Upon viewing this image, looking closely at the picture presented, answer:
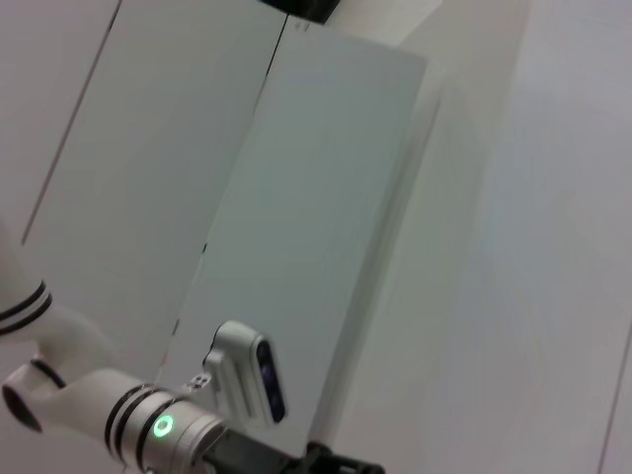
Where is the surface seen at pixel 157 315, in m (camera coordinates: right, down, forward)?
(-0.371, 0.172, 1.350)

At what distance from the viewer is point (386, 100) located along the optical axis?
138.7 centimetres

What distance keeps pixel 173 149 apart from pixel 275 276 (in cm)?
37.9

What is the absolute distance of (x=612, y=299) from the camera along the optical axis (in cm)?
63.9

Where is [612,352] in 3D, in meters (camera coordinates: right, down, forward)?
(0.296, 0.115, 0.615)

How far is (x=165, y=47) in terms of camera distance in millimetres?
1403

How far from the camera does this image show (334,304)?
1.337 m

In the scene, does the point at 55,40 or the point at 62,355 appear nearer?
the point at 62,355

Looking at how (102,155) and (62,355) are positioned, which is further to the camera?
(102,155)

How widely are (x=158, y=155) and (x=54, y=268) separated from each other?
343mm

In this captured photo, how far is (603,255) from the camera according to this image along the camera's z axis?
67.2 centimetres

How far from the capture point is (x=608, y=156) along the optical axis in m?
0.719

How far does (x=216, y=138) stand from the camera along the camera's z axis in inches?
54.90

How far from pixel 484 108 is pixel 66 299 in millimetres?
979

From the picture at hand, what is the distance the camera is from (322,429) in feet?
4.298

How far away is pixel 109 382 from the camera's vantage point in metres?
0.463

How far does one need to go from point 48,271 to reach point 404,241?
2.612 ft

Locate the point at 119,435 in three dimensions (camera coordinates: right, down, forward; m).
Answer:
(-0.147, 0.143, 0.437)

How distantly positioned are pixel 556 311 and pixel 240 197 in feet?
2.710

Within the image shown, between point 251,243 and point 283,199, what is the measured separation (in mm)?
124

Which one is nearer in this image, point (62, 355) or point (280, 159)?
point (62, 355)
